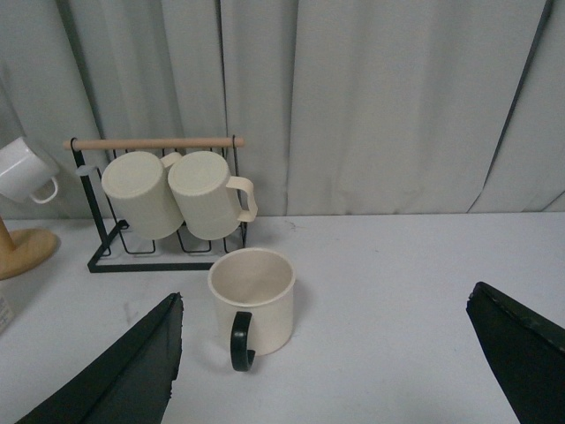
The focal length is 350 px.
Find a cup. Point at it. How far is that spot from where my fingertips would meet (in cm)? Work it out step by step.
Where the fingertips would meet: at (310, 295), depth ~ 10.0 cm
Cup: at (251, 295), depth ~ 45.4 cm
Forward = object depth - fingertip depth = 45.4 - 10.0 = 35.4 cm
Right of the fingertips ~ -4.9 cm
Down from the fingertips ~ 7.9 cm
Straight-line distance = sqrt(forward**2 + right**2 + down**2) = sqrt(35.4**2 + (-4.9)**2 + 7.9**2) = 36.6 cm
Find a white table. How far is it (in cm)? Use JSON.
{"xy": [398, 257], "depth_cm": 54.0}
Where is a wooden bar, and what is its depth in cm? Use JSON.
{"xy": [155, 142], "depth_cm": 48.0}
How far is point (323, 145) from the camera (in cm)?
54.5
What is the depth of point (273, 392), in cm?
35.2
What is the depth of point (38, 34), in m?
0.45
